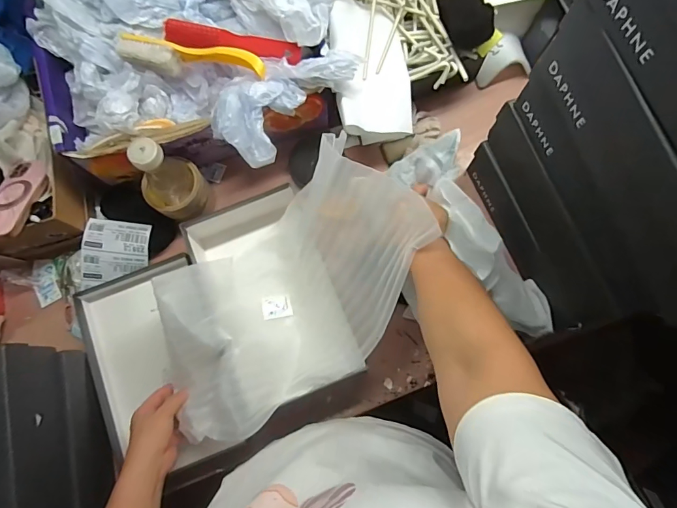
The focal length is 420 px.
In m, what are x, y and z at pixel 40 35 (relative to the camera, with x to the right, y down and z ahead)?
(-0.428, -0.314, 0.603)

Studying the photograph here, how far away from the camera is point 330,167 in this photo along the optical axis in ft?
1.682

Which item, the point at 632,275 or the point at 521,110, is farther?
the point at 521,110

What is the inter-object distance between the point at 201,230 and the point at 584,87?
0.557m

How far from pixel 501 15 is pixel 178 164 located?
0.580 metres

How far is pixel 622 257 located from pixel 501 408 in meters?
0.254

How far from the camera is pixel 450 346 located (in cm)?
37.2

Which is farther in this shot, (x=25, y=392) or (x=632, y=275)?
(x=25, y=392)

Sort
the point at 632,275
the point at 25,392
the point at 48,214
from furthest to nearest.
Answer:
the point at 48,214, the point at 25,392, the point at 632,275

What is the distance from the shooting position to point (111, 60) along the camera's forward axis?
60.9cm

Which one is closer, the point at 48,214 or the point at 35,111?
the point at 48,214

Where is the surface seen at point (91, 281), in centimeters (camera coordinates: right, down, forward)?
(-39.3, 4.3, 66.6)

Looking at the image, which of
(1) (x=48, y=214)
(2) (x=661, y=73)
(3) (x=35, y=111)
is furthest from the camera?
(3) (x=35, y=111)

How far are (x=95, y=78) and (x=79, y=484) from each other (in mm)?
546

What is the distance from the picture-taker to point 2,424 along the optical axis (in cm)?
45.8

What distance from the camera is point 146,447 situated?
50.2 centimetres

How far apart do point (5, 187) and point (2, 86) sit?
15.2 centimetres

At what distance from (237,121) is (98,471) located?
51.0 centimetres

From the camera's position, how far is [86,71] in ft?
1.905

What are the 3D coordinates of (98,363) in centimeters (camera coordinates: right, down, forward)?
(-36.3, 16.5, 63.3)

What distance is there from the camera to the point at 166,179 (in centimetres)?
61.5

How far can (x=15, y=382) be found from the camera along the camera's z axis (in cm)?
48.4

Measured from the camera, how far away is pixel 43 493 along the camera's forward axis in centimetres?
48.7
